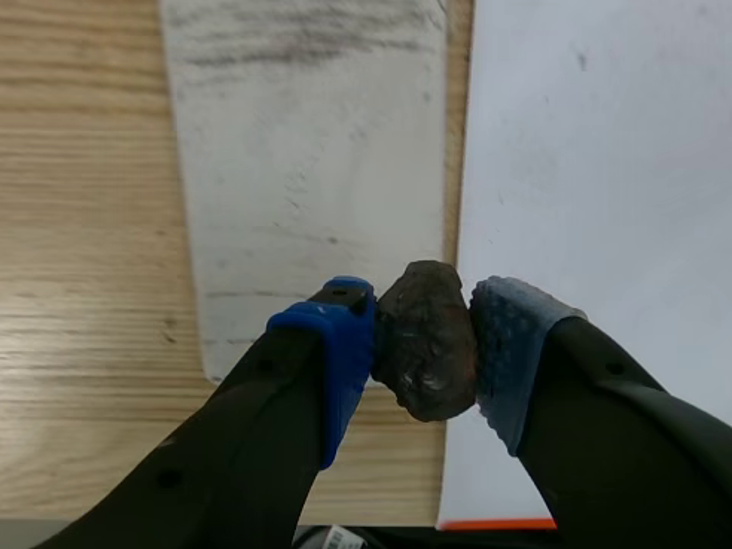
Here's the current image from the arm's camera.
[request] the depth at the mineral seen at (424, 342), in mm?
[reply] It's roughly 126 millimetres from the lens.
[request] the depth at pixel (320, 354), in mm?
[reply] It's roughly 110 millimetres from the lens.
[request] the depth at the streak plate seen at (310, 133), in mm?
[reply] It's roughly 132 millimetres from the lens.
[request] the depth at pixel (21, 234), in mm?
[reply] It's roughly 148 millimetres from the lens.
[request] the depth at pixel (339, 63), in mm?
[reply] It's roughly 127 millimetres from the lens.
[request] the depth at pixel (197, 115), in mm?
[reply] It's roughly 130 millimetres from the lens.
